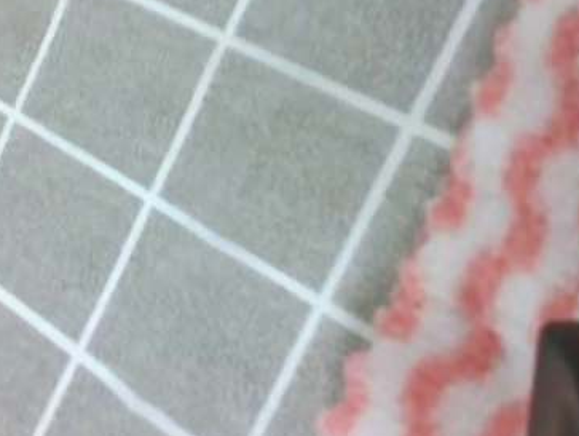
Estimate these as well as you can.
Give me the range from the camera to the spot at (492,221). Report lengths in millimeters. 173
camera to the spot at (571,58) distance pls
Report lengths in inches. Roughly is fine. 7
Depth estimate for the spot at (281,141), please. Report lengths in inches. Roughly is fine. 8
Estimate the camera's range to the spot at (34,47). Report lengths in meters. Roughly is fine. 0.23
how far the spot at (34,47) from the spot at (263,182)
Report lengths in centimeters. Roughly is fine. 7
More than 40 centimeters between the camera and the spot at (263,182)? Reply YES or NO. NO
